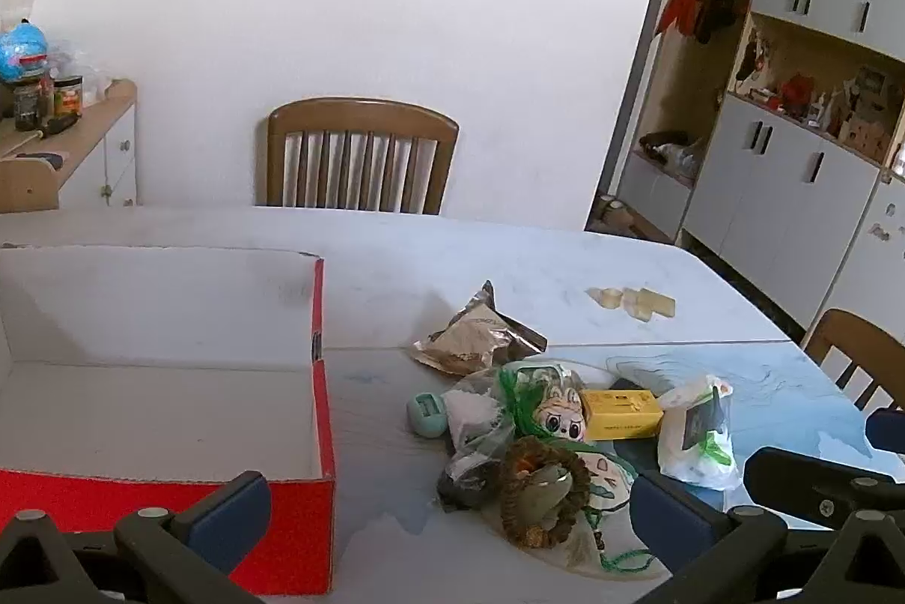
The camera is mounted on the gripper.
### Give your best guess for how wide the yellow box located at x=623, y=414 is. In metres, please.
0.043 m

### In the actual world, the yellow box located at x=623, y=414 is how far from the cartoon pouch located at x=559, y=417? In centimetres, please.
6.0 cm

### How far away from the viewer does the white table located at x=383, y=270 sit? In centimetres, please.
62.3 cm

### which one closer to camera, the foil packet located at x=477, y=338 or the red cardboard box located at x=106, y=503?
The red cardboard box

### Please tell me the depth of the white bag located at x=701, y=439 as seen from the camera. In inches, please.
16.5 in

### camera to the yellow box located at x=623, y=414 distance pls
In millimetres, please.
447 mm

